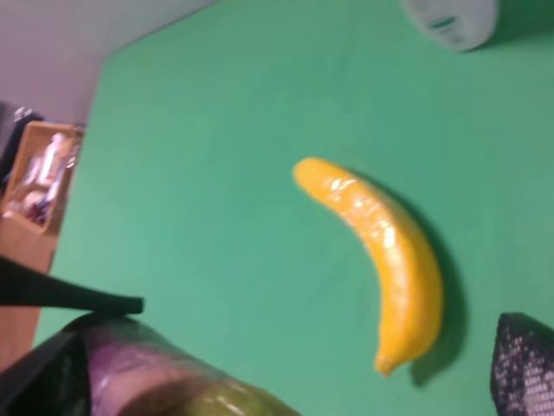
Please determine whether point (340, 107) is closer to the camera than the point at (450, 19). Yes or no?
Answer:
no
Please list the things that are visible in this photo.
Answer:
A yellow banana, a partly visible white object, a blurry purple and green object, a brown box with items in it, a green surface and dark gripper parts are visible.
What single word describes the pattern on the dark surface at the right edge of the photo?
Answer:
Speckled
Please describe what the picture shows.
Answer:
The picture shows a glossy yellow banana lying on a green surface, with a white object partly in view at the top, dark gripper parts and a blurry purple and green object near the bottom, and a brown box in the background on the left.
